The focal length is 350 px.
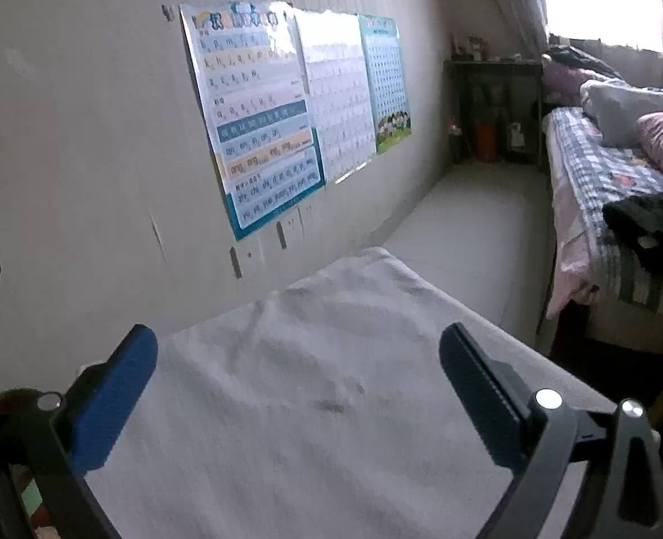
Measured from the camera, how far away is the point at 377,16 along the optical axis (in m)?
1.145

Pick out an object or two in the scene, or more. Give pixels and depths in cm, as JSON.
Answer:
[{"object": "cloth", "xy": [302, 416], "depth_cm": 34.3}]

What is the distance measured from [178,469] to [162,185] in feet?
1.759

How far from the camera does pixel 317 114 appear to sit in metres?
0.968

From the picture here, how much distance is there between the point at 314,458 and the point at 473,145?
2.363 meters

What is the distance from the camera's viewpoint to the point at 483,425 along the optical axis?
3.26 inches

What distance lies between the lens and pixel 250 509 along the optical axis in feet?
0.830

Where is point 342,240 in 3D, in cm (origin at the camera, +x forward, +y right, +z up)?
(121.6, 3.8, 10.3)

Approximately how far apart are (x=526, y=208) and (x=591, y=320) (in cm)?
128.2

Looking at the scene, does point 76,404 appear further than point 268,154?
No

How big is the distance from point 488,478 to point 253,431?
238 millimetres

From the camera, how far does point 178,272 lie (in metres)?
0.700

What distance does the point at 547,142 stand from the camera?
1.282 m

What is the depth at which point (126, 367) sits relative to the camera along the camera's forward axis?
0.284 feet

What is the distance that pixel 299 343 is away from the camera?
43.8 centimetres

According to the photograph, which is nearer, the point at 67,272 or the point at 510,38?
the point at 67,272

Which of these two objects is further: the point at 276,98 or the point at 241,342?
the point at 276,98

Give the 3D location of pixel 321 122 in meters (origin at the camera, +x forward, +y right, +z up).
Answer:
(0.993, -0.026, 0.448)
